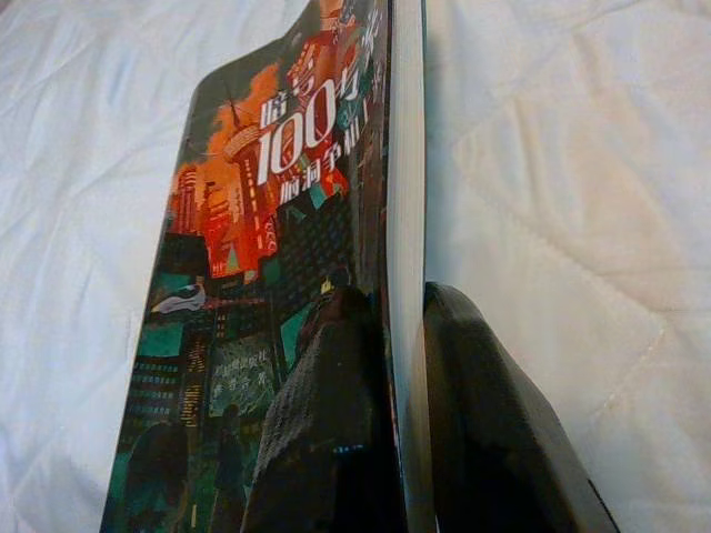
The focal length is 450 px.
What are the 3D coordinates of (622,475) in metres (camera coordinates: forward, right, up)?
(0.118, 0.070, -0.055)

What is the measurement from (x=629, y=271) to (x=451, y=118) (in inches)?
3.41

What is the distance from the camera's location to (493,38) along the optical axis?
19.8cm

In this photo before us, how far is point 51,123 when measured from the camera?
0.281 m

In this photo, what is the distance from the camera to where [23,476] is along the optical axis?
17.1 centimetres

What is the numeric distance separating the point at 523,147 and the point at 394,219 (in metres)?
0.102

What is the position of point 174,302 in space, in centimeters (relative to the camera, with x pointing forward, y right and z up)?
(18.0, -7.0, -1.5)

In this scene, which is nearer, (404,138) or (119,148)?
(404,138)

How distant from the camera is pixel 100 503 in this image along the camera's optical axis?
158 millimetres

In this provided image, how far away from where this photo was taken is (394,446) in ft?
0.222

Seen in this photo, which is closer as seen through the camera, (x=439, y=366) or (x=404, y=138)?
(x=439, y=366)

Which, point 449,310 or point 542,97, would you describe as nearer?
point 449,310

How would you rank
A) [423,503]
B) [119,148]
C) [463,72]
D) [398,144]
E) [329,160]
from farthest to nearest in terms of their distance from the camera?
1. [119,148]
2. [463,72]
3. [329,160]
4. [398,144]
5. [423,503]

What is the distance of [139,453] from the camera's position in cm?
16.0

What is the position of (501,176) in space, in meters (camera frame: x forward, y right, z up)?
(0.163, 0.053, 0.032)

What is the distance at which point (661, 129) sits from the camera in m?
0.155

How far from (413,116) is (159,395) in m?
0.133

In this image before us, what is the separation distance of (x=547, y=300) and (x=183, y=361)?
0.126 meters

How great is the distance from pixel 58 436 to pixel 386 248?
159 mm

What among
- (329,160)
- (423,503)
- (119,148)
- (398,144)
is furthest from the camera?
(119,148)

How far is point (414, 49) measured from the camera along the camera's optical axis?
11.3 cm

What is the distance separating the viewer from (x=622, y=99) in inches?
6.50

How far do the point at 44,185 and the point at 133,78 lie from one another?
81mm
